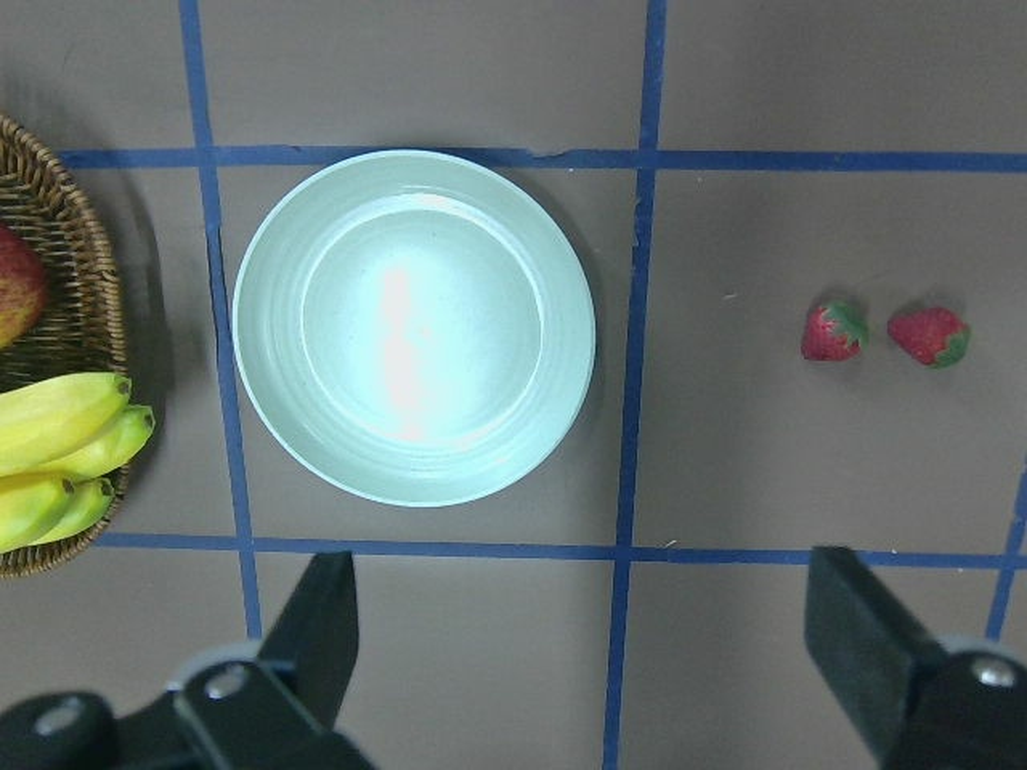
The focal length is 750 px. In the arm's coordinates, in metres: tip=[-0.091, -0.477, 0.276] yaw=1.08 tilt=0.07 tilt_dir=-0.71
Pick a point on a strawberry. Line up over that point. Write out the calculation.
Strawberry: pixel (933, 336)
Where the gripper would land: (565, 322)
Error right in the picture ≈ 0.192 m
Error up in the picture ≈ -0.007 m
Picture right, in the arm's axes = (cos(yaw), sin(yaw)) = (cos(1.08), sin(1.08)) = (0.471, 0.882)
Picture up, in the arm's axes = (-sin(yaw), cos(yaw)) = (-0.882, 0.471)
Move = error right * picture right + error up * picture up = 0.192 * (0.471, 0.882) + (-0.007) * (-0.882, 0.471) = (0.097, 0.166) m
Target = tip + move = (-0.091, -0.477) + (0.097, 0.166) = (0.006, -0.311) m
Distance to move = sqrt(0.097^2 + 0.166^2) = 0.192 m
Lined up before moving (within 0.02 m)? 0.192 >= 0.02, so no
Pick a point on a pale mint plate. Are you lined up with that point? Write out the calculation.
Pale mint plate: pixel (414, 321)
Where the gripper would land: (565, 322)
Error right in the picture ≈ -0.084 m
Error up in the picture ≈ 0.000 m
Picture right, in the arm's axes = (cos(yaw), sin(yaw)) = (cos(1.08), sin(1.08)) = (0.471, 0.882)
Picture up, in the arm's axes = (-sin(yaw), cos(yaw)) = (-0.882, 0.471)
Move = error right * picture right + error up * picture up = -0.084 * (0.471, 0.882) + 0.000 * (-0.882, 0.471) = (-0.040, -0.074) m
Target = tip + move = (-0.091, -0.477) + (-0.040, -0.074) = (-0.131, -0.551) m
Distance to move = sqrt((-0.040)^2 + (-0.074)^2) = 0.084 m
Lined up (within 0.02 m)? 0.084 >= 0.02, so no
